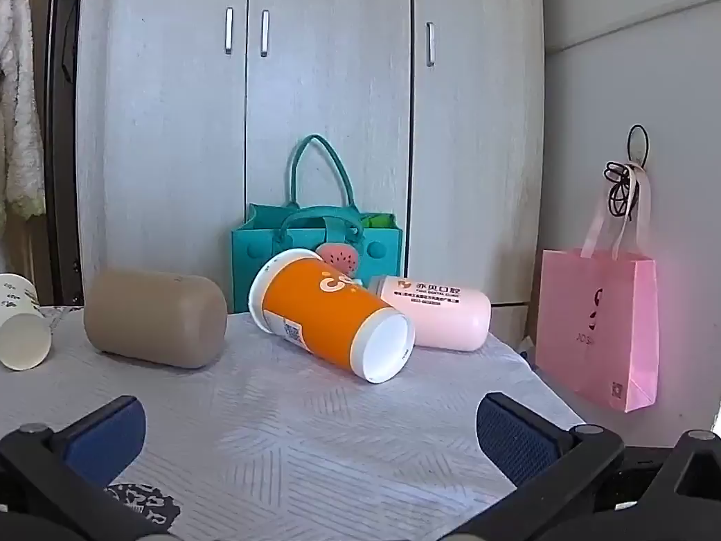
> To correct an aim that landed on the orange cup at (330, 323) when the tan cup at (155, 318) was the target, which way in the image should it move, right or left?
Left.
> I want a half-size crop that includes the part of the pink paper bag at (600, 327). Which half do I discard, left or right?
Left.
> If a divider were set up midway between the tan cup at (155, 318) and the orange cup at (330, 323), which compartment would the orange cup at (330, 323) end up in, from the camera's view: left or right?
Right.
